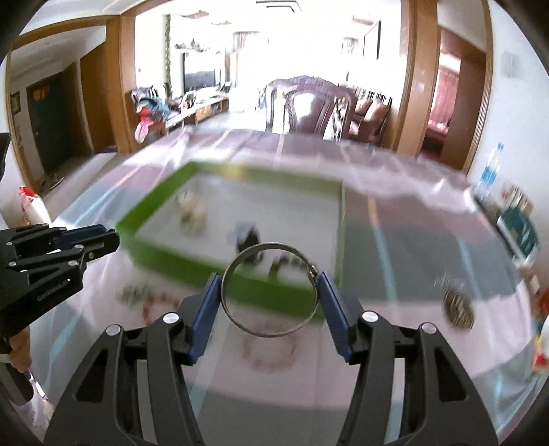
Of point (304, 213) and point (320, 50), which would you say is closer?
point (304, 213)

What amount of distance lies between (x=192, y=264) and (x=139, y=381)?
0.500ft

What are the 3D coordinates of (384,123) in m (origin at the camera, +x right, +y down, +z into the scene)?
(1.366, -1.206, 2.081)

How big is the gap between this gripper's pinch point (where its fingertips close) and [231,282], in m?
0.08

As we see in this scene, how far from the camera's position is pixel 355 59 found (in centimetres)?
382.8

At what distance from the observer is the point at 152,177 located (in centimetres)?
46.0

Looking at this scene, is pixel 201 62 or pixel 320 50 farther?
pixel 320 50

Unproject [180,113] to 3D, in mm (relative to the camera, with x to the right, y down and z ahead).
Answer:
(-1442, -1752, 2812)

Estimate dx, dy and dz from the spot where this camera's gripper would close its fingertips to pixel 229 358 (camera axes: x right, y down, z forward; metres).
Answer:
(-0.044, 0.103, 0.054)

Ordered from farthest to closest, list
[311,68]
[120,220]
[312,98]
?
[311,68], [312,98], [120,220]

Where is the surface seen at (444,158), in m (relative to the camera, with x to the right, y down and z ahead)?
(2.616, -0.975, 2.279)

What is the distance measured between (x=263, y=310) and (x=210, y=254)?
11.3 cm

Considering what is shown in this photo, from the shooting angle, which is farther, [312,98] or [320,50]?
[320,50]

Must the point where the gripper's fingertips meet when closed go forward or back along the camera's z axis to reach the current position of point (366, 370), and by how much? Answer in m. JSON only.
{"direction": "back", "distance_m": 0.080}

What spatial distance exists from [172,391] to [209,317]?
0.169ft

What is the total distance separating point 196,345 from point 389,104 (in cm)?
275.2

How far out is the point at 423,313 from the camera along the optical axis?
0.703 ft

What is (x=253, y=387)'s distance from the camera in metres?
0.16

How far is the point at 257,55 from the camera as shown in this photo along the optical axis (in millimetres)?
4242

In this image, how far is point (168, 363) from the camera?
2.04 inches

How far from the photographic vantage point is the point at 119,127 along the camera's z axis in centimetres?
235.7

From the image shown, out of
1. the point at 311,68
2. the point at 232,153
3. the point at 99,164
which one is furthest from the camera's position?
the point at 311,68

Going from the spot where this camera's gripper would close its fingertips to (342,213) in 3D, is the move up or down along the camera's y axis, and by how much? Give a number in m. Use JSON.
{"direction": "up", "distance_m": 0.048}

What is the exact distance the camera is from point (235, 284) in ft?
0.65

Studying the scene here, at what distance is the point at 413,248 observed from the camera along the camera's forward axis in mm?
304

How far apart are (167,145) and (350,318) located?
74.5cm

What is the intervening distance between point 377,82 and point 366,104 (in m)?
0.68
